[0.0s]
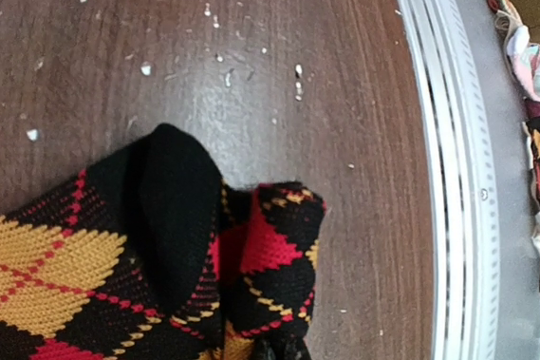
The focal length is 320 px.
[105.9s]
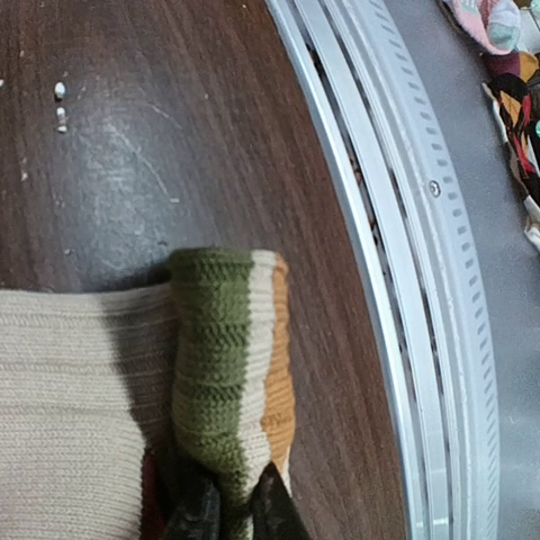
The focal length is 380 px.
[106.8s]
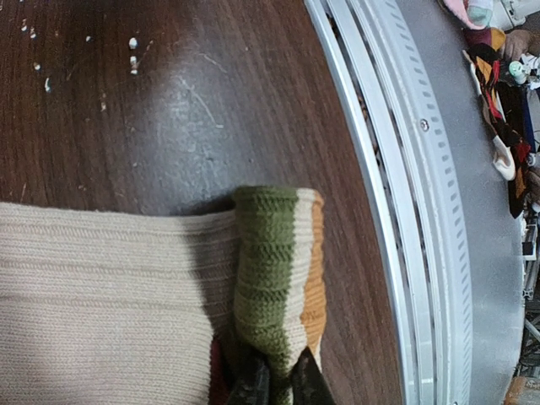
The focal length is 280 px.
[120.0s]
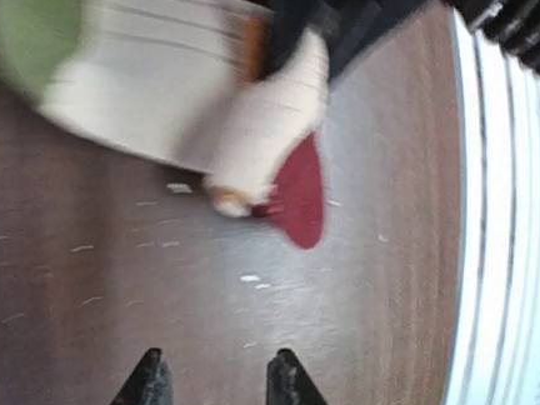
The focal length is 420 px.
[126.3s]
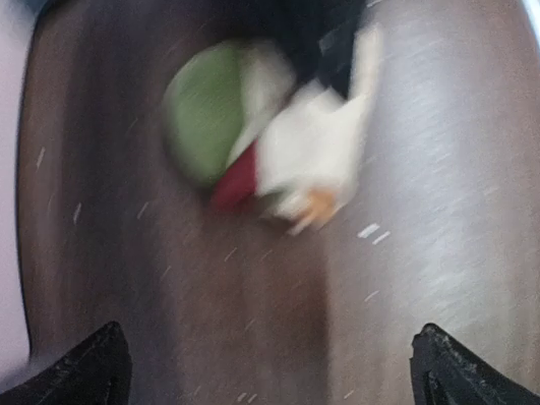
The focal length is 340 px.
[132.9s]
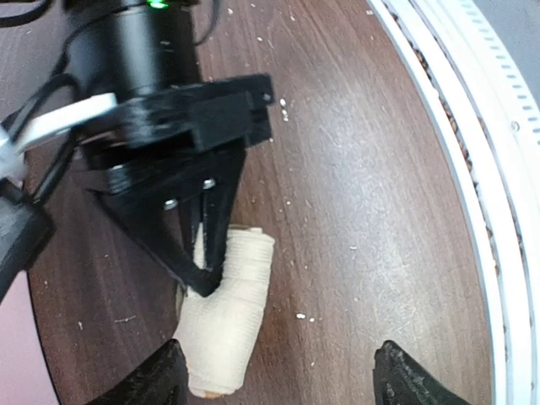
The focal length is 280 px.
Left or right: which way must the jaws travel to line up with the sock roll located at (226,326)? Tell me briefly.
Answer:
left
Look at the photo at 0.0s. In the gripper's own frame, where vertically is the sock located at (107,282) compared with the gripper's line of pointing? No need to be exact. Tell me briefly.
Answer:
It's 3 cm up.
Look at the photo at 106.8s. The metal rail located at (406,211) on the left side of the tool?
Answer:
nope
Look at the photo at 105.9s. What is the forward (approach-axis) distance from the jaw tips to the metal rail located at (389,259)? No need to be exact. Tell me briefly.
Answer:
Approx. 9 cm.
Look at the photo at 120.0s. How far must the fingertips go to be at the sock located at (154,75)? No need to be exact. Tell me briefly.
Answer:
That's about 12 cm.
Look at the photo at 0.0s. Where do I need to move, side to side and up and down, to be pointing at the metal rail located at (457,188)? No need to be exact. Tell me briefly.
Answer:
I'd say 13 cm to the right and 0 cm up.
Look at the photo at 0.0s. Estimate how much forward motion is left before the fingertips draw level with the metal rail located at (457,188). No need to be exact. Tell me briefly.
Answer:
Roughly 13 cm ahead of the tips.
